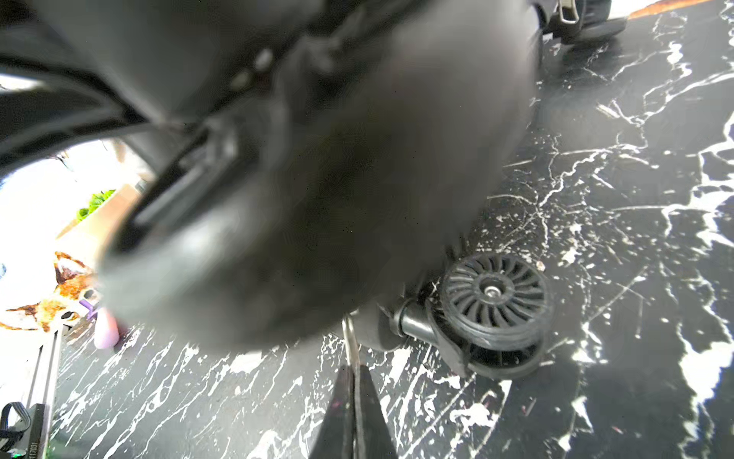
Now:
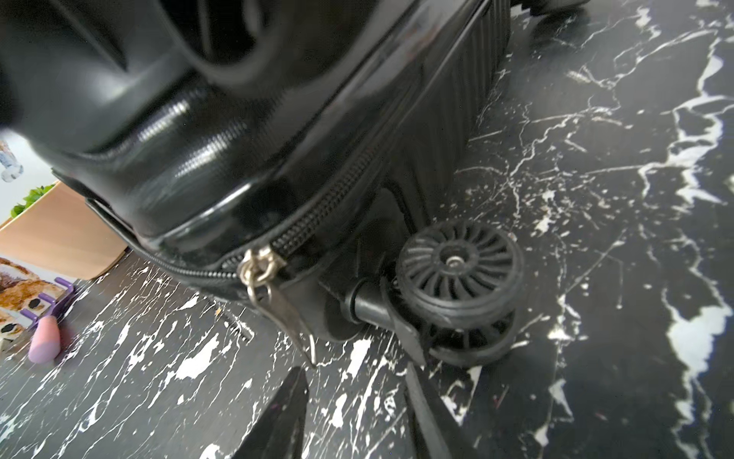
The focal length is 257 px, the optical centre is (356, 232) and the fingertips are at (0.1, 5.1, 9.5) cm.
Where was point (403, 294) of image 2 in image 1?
[446, 316]
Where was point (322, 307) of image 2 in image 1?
[376, 322]
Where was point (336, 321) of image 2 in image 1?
[385, 334]
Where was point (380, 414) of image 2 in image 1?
[420, 414]
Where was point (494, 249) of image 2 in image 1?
[527, 283]
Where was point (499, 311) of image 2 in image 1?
[533, 338]
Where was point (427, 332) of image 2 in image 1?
[467, 350]
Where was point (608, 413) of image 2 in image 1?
[624, 427]
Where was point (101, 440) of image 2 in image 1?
[167, 420]
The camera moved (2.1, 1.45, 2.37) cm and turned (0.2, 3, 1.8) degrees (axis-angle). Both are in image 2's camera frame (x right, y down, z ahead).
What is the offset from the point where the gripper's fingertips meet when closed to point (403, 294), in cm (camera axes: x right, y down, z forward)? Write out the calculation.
In image 1: (446, 316)
Lens distortion: small
Corrected for the turn = (446, 316) rotated by (-0.2, -3, -1.8) degrees = (434, 313)
Disparity in x = 434 - 403 = 31 px
Pixels from centre = 434 - 356 = 78 px
Depth = (focal length * move right - pixels from centre * move ahead) / disparity = (257 * 2.1 - 78 * 2.37) / 31 = (539.7 - 184.86) / 31 = 354.84 / 31 = 11.4 cm
Right of the camera ≈ 2.1 cm
Down from the camera ≈ 2.6 cm
Offset = (right, down, depth) - fingertips = (2.1, 2.6, 11.4) - (0.1, 5.1, 9.5) = (2.0, -2.5, 1.9) cm
Would closing now pinch that exact spot? no
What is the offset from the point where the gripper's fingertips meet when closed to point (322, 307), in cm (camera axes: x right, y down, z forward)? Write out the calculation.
In image 1: (376, 322)
Lens distortion: small
Corrected for the turn = (376, 322) rotated by (-0.2, -3, -1.8) degrees = (365, 322)
Disparity in x = 365 - 322 = 43 px
Pixels from centre = 365 - 356 = 9 px
Depth = (focal length * move right - pixels from centre * move ahead) / disparity = (257 * 2.1 - 9 * 2.37) / 43 = (539.7 - 21.33) / 43 = 518.37 / 43 = 12.1 cm
Right of the camera ≈ -1.6 cm
Down from the camera ≈ 3.3 cm
Offset = (right, down, depth) - fingertips = (-1.6, 3.3, 12.1) - (0.1, 5.1, 9.5) = (-1.7, -1.8, 2.6) cm
Would closing now pinch that exact spot? no
